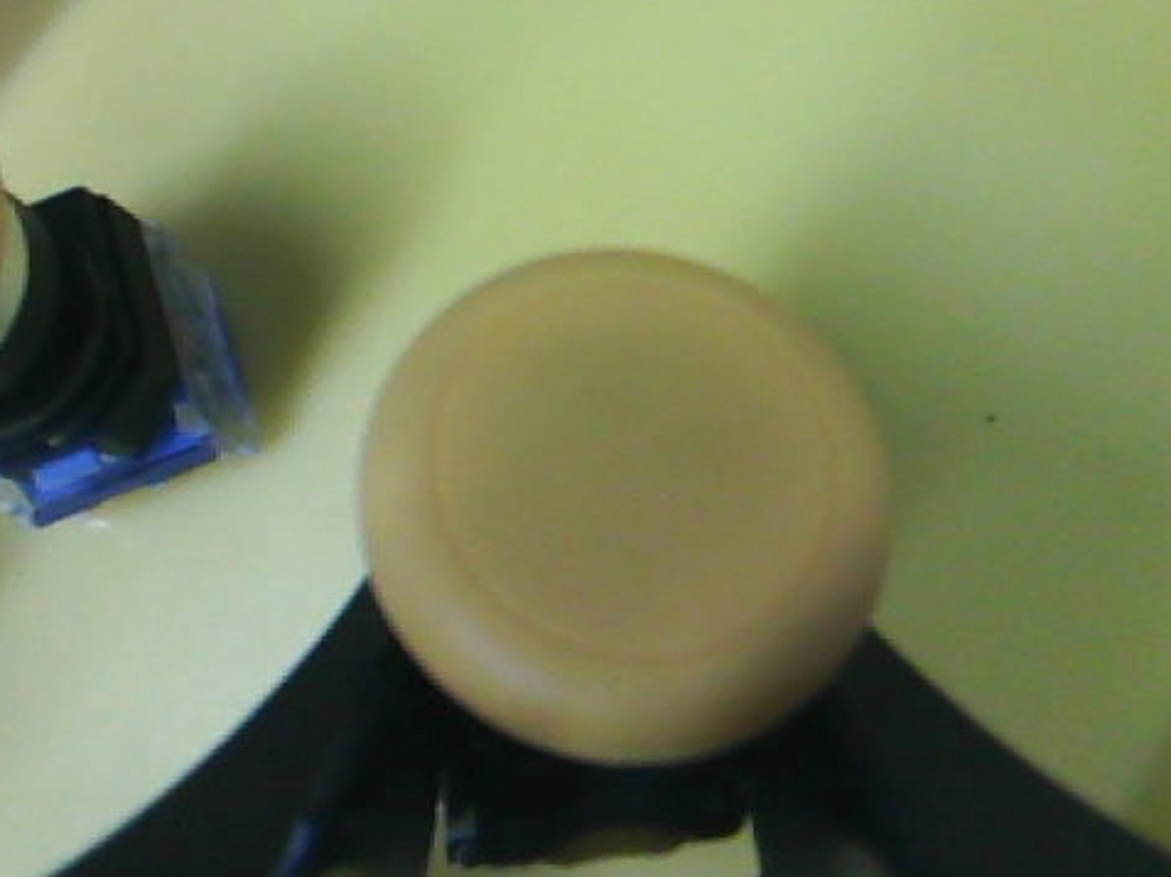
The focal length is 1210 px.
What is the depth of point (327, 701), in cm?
8.6
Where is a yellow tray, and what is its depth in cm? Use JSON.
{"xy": [970, 47], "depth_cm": 18.8}
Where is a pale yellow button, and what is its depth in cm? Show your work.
Location: (627, 470)
Endpoints: (364, 507), (885, 507)
Size in pixels = 885 - 364 = 521 px
Actual size ≈ 3.3 cm
Depth = focal length × actual size / size in pixels = 1210 × 3.3 / 521 = 7.7 cm
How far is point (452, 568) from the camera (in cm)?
7.5
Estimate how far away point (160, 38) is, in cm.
20.3
